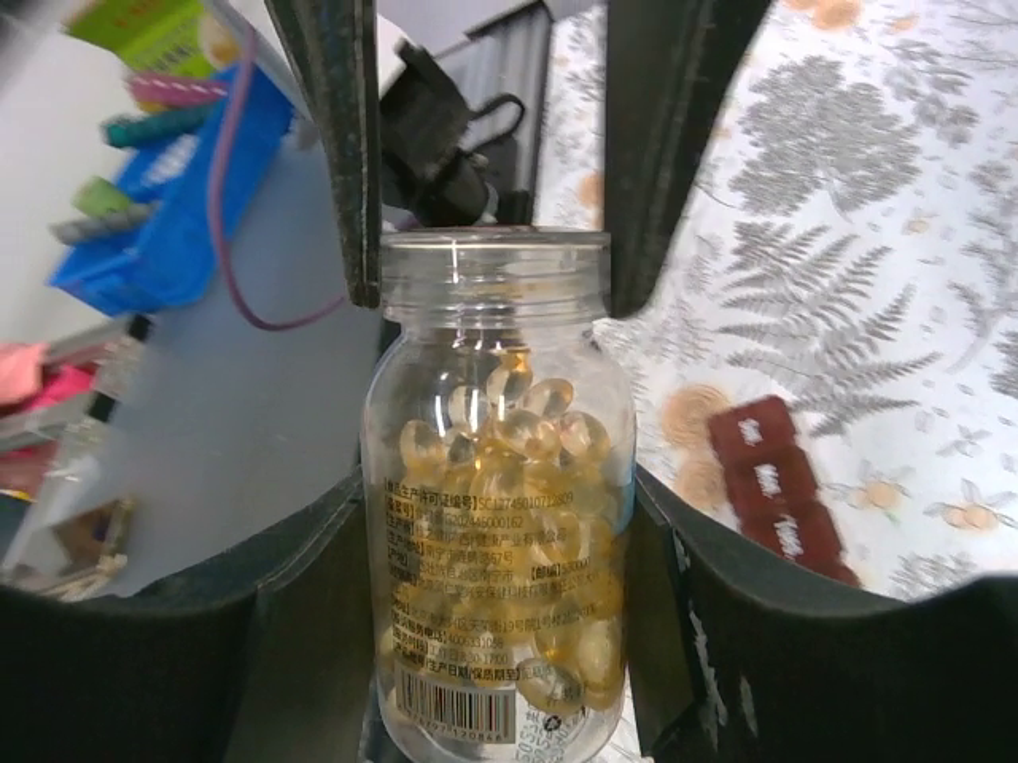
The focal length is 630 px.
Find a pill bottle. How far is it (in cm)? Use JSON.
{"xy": [500, 429], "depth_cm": 9.5}
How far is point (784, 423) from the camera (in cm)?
29.6
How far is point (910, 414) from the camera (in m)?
0.292
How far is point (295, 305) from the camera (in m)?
0.606
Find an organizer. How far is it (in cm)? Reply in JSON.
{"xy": [150, 269], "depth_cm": 67.1}
